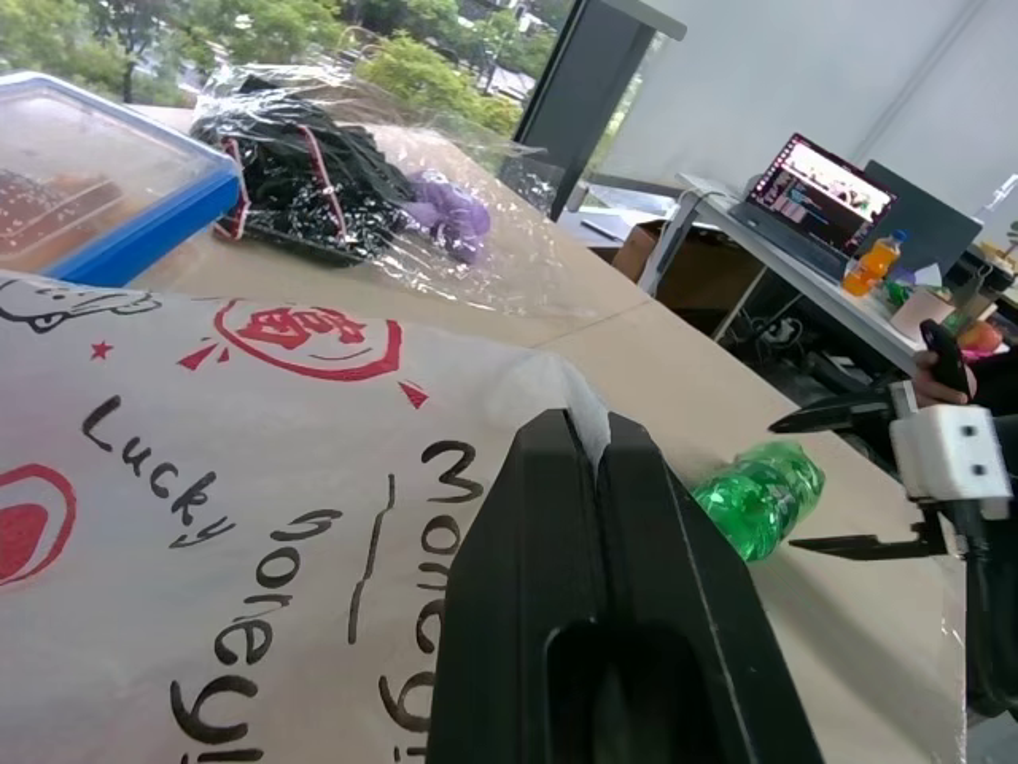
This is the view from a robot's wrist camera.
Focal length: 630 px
Which side should I shove the laptop from, right or left, so it slides out of the frame across the more distant side edge?
right

In a depth image where larger numbers mean farther from the camera, which would have the smaller value, the laptop or the green bottle at (x=761, y=494)?
the green bottle

Using a heat-style depth colormap where near is light and far is dark, would the laptop or the green bottle at (x=761, y=494) be the darker patch? Answer the green bottle at (x=761, y=494) or the laptop.
the laptop

